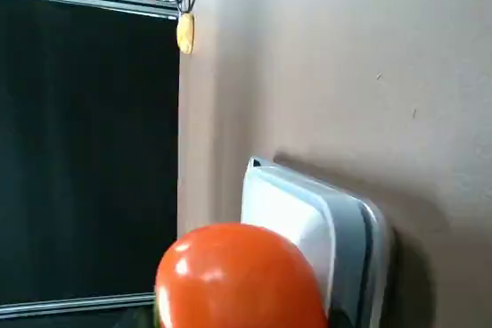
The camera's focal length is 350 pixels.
hey, quick one: if someone slid the tomato at pixel (241,322) over to the scale at pixel (296,216), would it be getting closer to the camera or farther from it?
(A) closer (B) farther
-> (B)
Down or up: in the picture, where is the scale at pixel (296,216) compared with the tomato at pixel (241,322)?
(A) down (B) up
-> (B)
which way should the gripper go, right or left, to give the scale at pixel (296,216) more room?
(A) right (B) left
-> (B)
